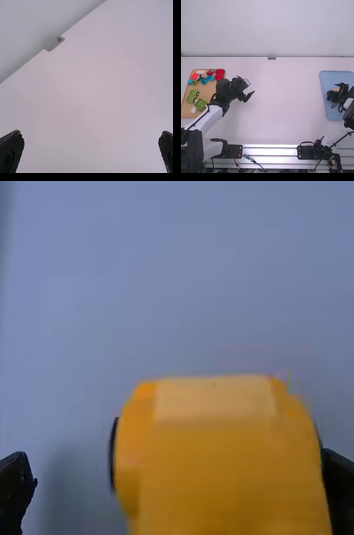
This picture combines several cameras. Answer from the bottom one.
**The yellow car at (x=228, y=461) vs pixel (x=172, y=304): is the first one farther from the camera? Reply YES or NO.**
NO

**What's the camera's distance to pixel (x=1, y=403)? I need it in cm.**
12.0 cm

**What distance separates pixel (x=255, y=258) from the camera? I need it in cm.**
13.9 cm

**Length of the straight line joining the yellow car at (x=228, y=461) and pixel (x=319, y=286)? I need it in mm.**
100 mm

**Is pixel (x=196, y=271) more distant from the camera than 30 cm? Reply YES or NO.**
NO

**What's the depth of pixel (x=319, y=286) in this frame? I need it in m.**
0.132 m

